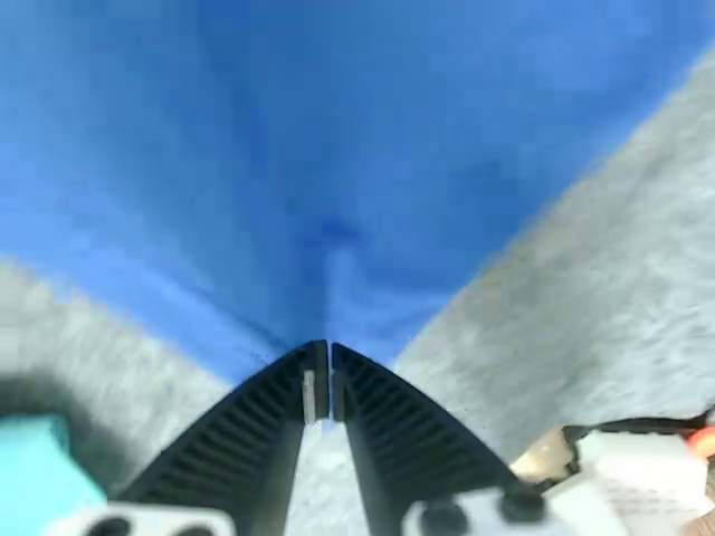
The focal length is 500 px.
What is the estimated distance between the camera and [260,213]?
150 mm

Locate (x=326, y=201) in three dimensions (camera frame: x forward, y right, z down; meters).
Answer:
(0.151, -0.009, -0.020)

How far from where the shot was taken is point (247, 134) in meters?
0.14

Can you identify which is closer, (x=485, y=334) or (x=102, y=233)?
(x=102, y=233)

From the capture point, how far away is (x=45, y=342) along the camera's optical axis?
174 millimetres

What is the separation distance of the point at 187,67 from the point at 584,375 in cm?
19.0

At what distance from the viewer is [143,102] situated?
0.430ft

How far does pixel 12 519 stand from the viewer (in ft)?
0.57

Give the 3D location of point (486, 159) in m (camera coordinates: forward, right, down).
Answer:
(0.149, 0.039, -0.033)

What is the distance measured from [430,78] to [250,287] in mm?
83

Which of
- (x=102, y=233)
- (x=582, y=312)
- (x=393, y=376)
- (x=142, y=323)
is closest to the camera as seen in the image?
(x=393, y=376)

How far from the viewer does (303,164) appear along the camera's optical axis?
0.14m

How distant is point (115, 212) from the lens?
0.14 metres

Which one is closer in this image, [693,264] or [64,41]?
[64,41]

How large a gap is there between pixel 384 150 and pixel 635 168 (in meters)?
0.09

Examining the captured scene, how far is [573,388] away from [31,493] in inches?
8.33

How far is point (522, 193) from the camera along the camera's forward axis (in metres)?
0.16

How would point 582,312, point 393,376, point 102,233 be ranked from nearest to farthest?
point 393,376 < point 102,233 < point 582,312

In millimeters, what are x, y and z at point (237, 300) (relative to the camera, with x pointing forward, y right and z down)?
(164, -38, 10)

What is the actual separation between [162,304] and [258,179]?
0.175ft

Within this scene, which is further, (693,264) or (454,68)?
(693,264)

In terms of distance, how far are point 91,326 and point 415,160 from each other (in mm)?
122

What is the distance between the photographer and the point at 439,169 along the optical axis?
0.15 m
